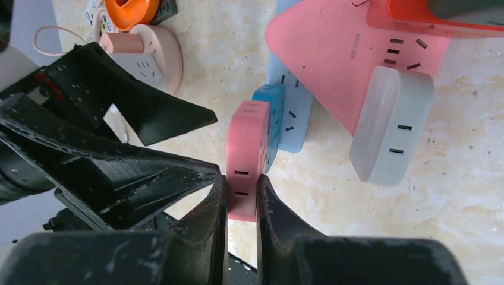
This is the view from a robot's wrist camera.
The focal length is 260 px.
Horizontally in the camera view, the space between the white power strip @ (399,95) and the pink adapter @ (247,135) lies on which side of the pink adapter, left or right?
right
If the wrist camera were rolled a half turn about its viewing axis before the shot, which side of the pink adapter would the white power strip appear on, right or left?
left
